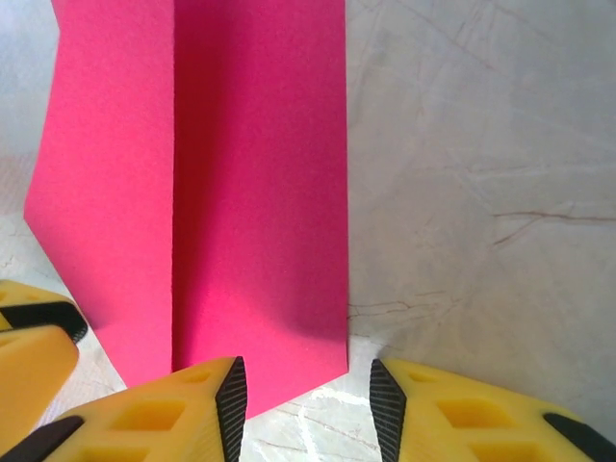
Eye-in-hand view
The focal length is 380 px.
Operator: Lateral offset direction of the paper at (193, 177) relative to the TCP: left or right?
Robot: Left
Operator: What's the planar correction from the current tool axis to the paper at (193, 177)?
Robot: Left 1.2 inches / up 1.6 inches
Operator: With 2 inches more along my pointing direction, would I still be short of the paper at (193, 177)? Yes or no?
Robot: No
